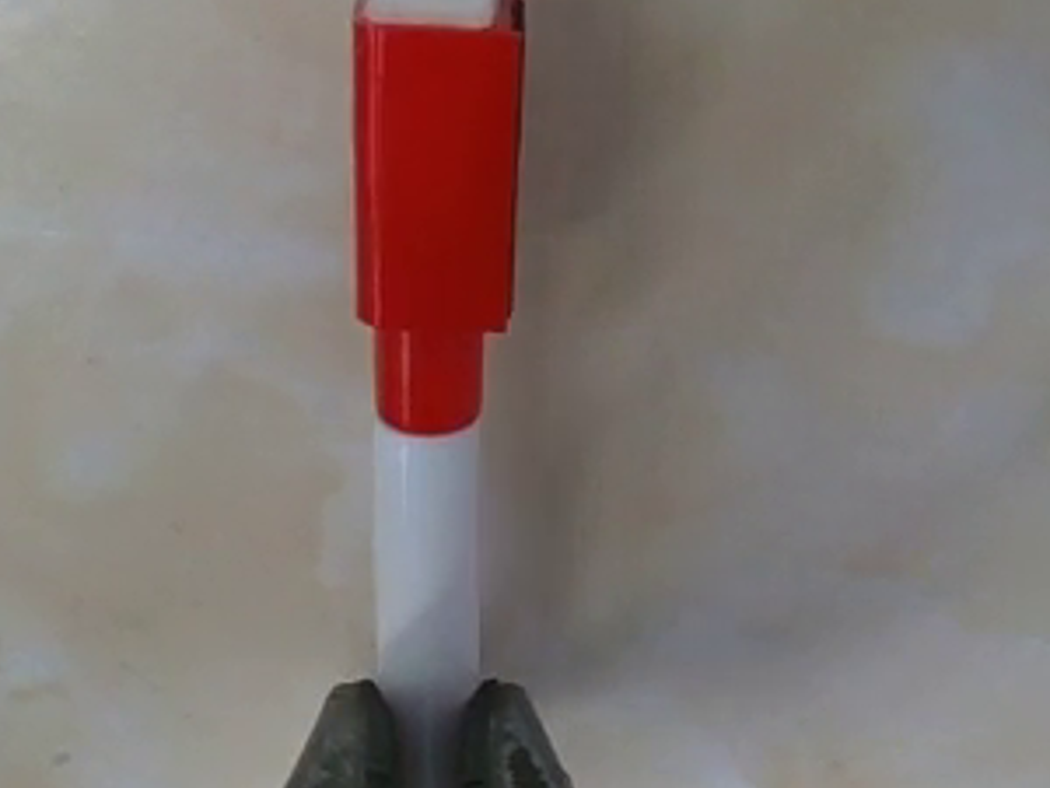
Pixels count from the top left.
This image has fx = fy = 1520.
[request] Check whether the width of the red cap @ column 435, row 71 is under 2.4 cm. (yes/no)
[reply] Yes
